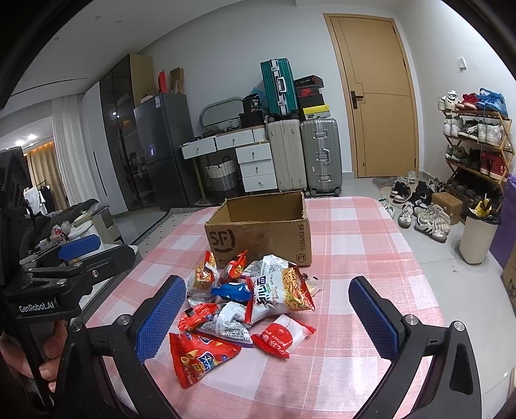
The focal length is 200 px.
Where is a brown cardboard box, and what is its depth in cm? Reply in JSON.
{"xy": [266, 224], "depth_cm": 37.6}
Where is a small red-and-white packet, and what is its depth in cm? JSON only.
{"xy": [283, 335], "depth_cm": 25.0}
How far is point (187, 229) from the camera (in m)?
0.699
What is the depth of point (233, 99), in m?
2.109
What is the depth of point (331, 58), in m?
1.694
